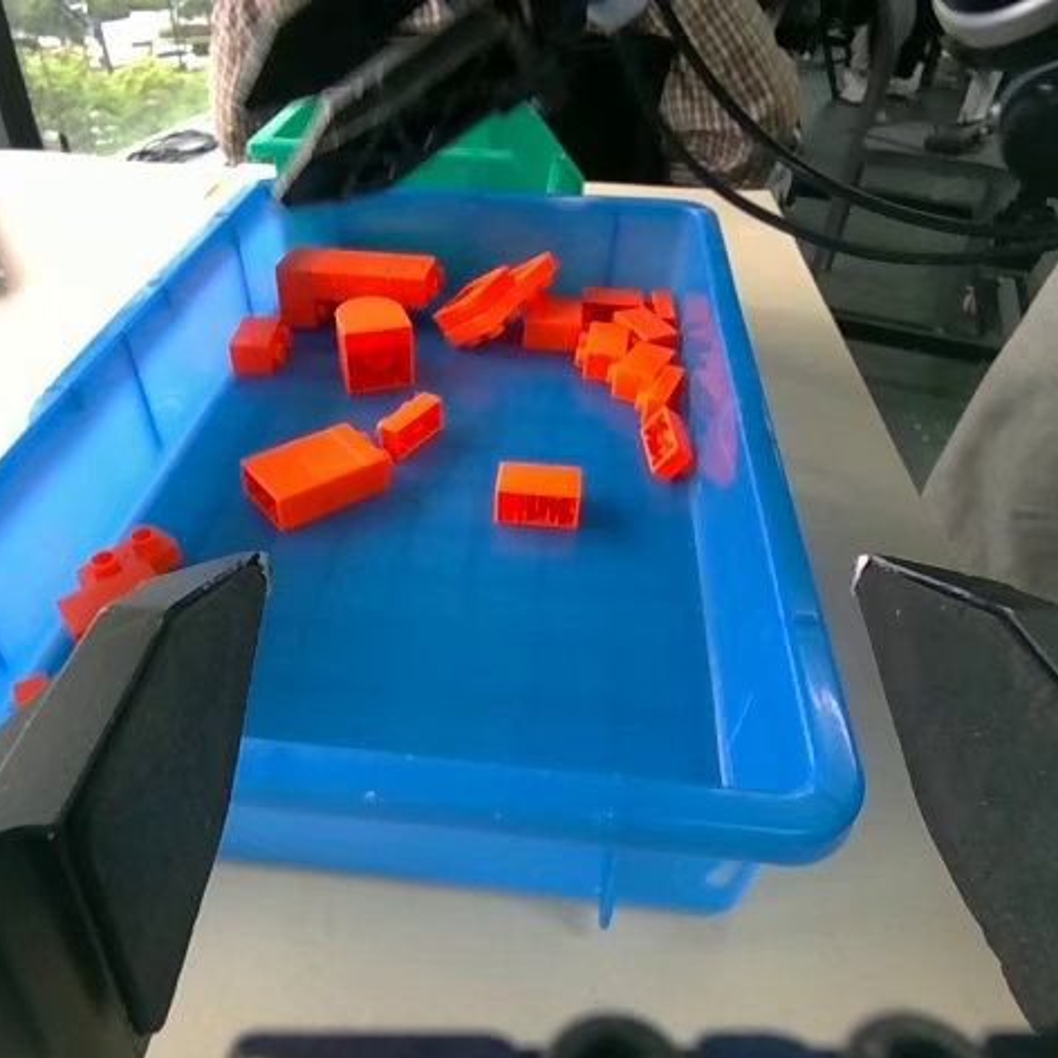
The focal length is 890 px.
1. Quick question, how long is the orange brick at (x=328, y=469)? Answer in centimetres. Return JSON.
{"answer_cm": 4.9}
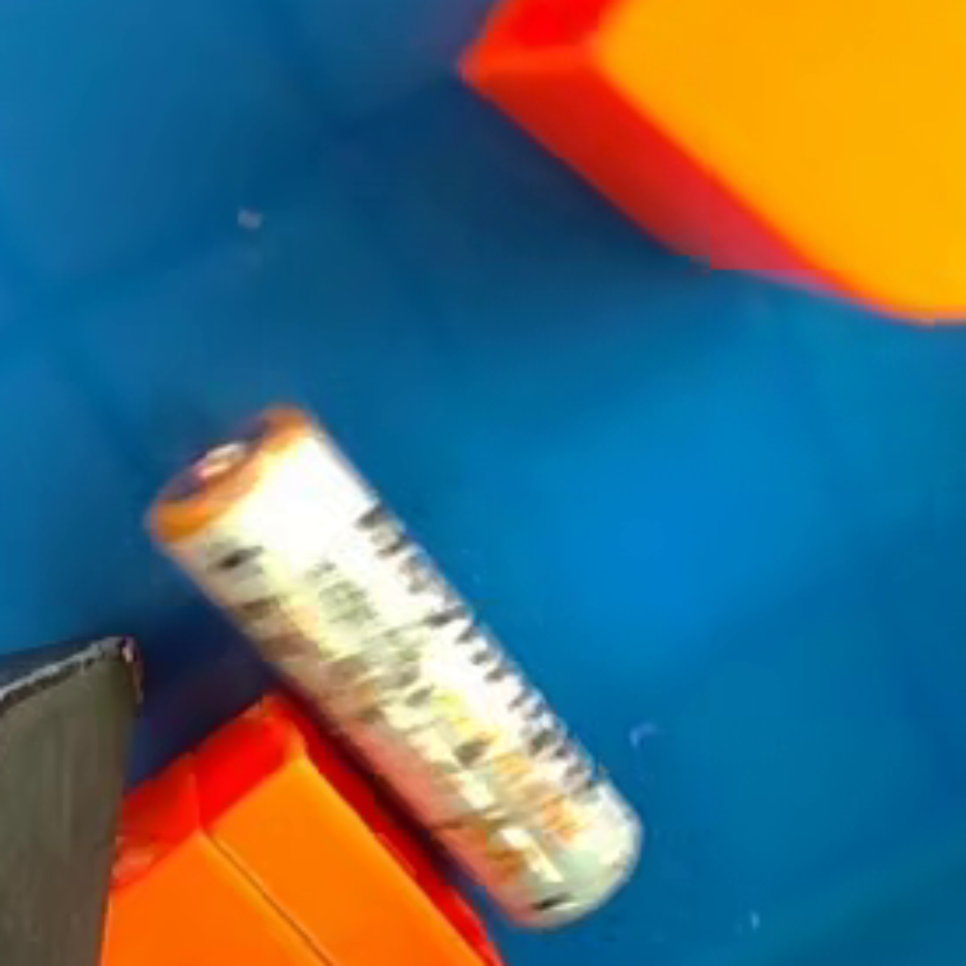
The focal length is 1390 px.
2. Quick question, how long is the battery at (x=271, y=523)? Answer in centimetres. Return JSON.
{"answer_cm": 4.8}
